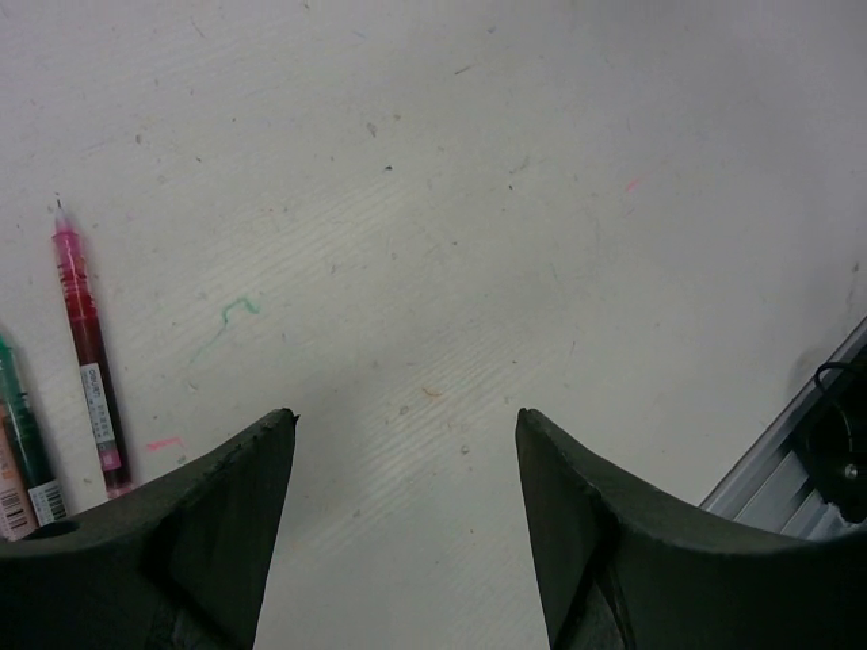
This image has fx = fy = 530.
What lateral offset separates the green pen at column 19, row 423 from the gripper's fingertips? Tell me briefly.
Roughly 5.7 inches to the left.
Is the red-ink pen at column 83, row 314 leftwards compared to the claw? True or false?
True.
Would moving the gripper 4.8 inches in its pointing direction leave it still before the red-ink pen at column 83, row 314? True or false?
False.
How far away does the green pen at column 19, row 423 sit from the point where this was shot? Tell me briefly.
It's about 7.4 inches away.
